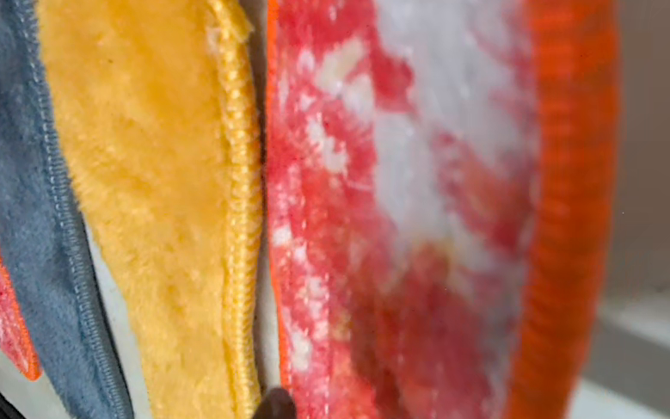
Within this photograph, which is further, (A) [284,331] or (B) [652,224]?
(A) [284,331]

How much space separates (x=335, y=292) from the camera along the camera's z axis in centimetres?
10.6

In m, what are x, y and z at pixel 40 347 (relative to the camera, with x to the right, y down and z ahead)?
(-0.129, 0.053, 0.286)

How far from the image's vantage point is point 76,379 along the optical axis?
275 mm

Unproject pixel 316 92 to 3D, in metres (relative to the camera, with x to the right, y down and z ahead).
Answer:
(-0.003, -0.017, 0.089)

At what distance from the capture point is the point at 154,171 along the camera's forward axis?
0.145 m

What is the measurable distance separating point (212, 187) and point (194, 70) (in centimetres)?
2.6

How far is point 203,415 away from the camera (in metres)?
0.197

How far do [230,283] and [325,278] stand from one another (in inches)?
1.82

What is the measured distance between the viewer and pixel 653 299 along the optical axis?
0.085m

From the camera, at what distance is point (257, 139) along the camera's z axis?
12.0 centimetres

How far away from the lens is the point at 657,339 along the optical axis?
0.088m

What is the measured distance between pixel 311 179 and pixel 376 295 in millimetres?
21

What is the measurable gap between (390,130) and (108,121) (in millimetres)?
94

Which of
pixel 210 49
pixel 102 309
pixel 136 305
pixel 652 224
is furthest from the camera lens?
pixel 102 309

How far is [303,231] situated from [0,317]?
26.7 cm

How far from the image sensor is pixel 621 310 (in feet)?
0.294

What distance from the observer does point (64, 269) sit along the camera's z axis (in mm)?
231

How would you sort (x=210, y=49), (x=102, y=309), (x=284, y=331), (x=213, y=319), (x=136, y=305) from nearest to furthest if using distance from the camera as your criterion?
(x=210, y=49) < (x=284, y=331) < (x=213, y=319) < (x=136, y=305) < (x=102, y=309)

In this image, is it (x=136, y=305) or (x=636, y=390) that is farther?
(x=136, y=305)

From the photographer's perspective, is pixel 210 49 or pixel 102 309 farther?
pixel 102 309

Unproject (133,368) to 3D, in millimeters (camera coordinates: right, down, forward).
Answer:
(-76, 54, 248)

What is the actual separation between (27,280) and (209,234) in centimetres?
14.6
